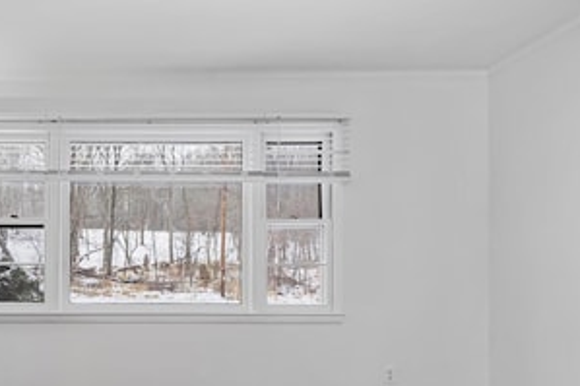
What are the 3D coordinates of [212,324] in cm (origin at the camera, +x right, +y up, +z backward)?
(-53, -90, -407)

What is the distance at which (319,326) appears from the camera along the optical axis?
13.8 ft

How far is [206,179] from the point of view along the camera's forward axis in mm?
4096

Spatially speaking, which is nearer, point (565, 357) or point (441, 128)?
point (565, 357)

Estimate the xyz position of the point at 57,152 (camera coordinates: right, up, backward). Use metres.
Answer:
(-1.59, 0.29, -3.98)

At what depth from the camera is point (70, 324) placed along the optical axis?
386cm

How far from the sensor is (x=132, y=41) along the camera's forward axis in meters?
3.51

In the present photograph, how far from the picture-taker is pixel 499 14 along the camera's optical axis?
3572mm

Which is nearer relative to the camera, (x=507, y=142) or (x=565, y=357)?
(x=565, y=357)

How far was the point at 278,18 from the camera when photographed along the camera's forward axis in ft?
10.9

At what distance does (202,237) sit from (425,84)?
1.84 metres

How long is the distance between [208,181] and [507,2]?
1.92m

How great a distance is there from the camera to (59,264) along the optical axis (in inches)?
154

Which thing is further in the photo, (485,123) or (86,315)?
(485,123)

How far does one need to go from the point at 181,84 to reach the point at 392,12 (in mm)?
1489

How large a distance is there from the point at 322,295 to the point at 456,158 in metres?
1.30

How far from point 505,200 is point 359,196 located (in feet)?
2.94

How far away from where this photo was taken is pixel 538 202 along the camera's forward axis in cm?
400

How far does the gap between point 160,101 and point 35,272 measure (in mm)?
1456

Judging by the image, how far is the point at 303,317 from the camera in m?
4.17

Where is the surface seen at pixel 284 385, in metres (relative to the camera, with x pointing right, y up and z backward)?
(-0.04, -1.31, -4.12)
